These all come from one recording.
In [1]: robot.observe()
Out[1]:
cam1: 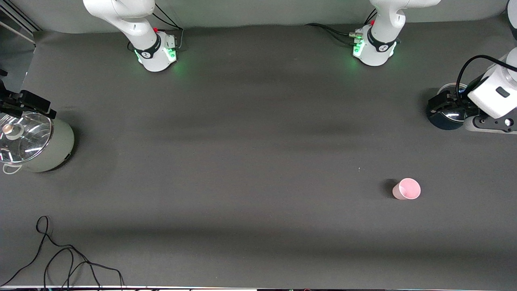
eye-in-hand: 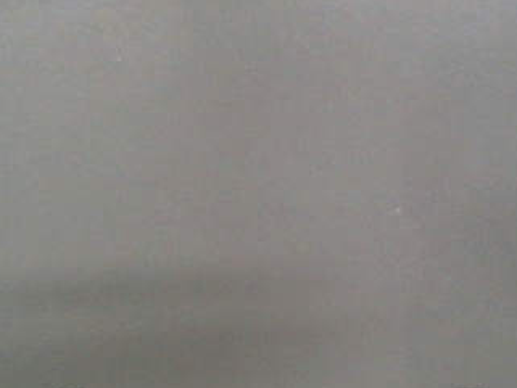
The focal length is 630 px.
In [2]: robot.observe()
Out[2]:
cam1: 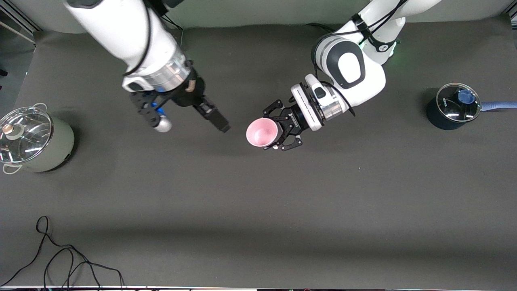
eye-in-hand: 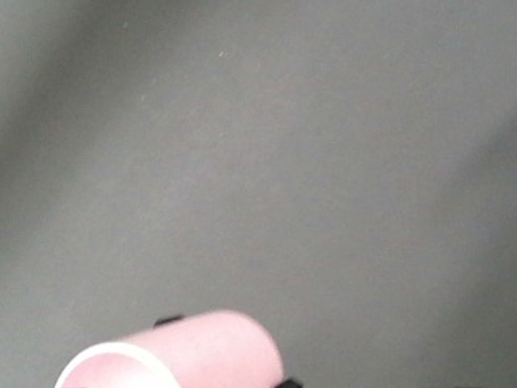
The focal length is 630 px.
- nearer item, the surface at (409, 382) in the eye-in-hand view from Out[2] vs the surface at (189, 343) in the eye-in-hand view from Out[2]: The surface at (189, 343) in the eye-in-hand view from Out[2]
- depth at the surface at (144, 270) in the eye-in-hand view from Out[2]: 71 cm
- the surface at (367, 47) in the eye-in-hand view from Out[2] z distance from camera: 57 cm
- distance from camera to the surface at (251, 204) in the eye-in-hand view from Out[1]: 62 cm
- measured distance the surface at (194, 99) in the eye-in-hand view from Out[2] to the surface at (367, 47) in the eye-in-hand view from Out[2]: 18 cm
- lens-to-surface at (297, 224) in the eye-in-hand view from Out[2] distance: 64 cm
